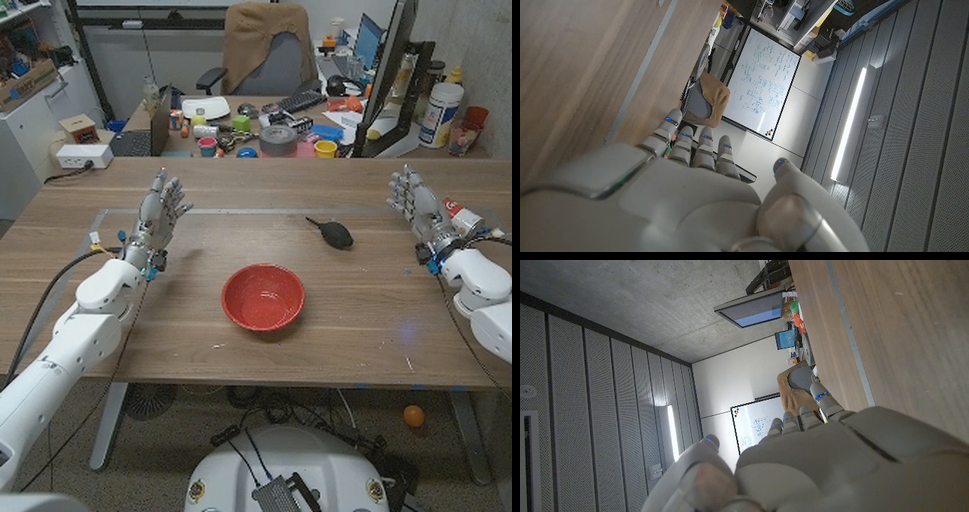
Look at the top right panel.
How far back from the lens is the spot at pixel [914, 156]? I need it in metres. 1.276 metres.
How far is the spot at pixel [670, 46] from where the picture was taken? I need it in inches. 11.8 inches.
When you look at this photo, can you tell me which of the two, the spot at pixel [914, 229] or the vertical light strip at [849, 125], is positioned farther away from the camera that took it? The vertical light strip at [849, 125].
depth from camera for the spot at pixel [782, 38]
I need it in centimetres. 226.6 centimetres.
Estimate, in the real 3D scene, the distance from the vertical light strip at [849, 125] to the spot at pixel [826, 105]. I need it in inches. 30.1 inches.
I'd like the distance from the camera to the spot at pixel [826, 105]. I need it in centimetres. 248.2 centimetres.
